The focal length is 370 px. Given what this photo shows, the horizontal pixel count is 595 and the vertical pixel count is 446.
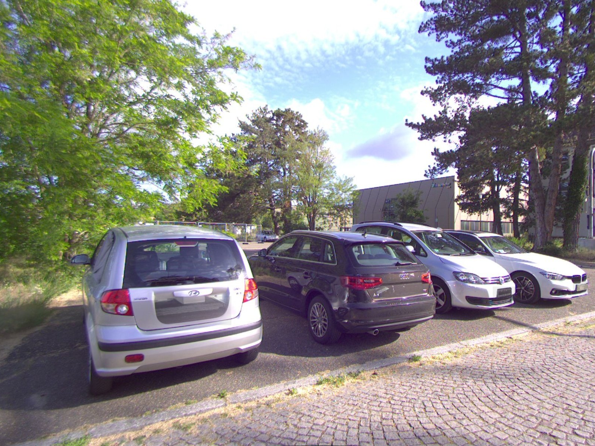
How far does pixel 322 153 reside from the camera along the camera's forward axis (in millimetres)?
45759

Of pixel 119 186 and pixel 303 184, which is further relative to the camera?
pixel 303 184

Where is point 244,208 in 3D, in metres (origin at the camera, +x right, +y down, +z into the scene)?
(-6.62, -1.81, 47.18)

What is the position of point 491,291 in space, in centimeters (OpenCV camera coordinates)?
(341, 115, 620)

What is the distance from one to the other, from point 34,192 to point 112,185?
75.6 inches

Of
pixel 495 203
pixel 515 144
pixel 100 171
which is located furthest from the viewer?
pixel 495 203

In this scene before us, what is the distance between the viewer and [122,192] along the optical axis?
690cm

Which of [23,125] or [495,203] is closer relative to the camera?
[23,125]

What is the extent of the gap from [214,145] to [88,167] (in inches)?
132

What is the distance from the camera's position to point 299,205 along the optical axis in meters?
45.9

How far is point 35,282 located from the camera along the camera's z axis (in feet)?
21.4

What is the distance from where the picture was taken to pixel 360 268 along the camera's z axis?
4.37 metres

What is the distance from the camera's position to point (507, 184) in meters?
40.3

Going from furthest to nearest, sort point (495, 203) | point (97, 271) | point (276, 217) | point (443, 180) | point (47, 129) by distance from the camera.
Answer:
point (443, 180) → point (276, 217) → point (495, 203) → point (47, 129) → point (97, 271)

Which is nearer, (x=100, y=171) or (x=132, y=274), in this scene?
(x=132, y=274)

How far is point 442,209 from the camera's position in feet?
194

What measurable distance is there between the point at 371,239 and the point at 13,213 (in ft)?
25.3

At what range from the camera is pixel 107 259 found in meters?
3.37

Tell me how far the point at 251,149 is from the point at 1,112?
152 ft

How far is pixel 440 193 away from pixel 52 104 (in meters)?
60.4

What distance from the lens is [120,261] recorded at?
3357mm

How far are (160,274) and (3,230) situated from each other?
519 cm

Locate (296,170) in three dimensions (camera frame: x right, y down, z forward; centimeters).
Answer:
(1, -624, 4559)
